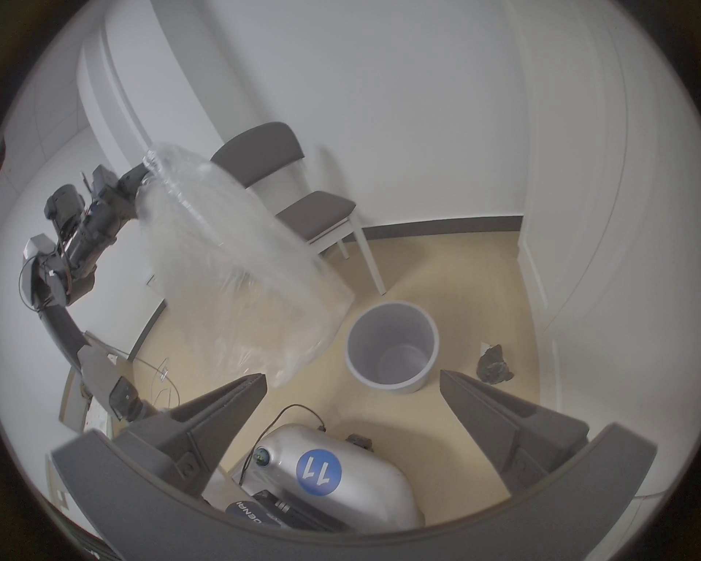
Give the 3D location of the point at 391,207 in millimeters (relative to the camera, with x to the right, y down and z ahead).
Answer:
(212, -381, 926)

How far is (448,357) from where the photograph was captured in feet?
1.817

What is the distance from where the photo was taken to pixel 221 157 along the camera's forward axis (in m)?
0.567

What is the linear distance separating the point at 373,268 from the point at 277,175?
694 millimetres

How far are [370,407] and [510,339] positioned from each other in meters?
0.516

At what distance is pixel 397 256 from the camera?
3.141 ft

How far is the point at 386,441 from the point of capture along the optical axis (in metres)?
0.456

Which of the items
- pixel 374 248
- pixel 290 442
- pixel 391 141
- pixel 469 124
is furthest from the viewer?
pixel 374 248

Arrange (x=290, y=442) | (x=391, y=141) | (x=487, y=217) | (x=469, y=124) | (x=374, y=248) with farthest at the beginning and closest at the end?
(x=374, y=248) → (x=487, y=217) → (x=391, y=141) → (x=469, y=124) → (x=290, y=442)

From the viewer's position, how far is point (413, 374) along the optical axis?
1.847 ft

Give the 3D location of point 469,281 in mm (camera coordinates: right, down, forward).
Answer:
(492, -2, 699)

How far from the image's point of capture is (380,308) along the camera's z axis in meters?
0.509

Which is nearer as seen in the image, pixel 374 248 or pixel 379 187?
pixel 379 187

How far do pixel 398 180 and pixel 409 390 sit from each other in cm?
84.2

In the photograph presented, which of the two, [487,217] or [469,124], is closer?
[469,124]

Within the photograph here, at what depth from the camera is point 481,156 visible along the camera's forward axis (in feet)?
1.913

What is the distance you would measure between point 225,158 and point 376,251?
85.2cm

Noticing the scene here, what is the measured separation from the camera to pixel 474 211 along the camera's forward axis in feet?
2.542

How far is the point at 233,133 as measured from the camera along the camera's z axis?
61.2cm

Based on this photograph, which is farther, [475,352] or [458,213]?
[458,213]

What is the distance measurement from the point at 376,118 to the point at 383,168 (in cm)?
22.6

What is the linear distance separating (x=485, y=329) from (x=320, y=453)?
2.013 ft

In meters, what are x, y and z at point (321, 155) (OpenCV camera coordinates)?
(-0.142, -0.618, 0.816)
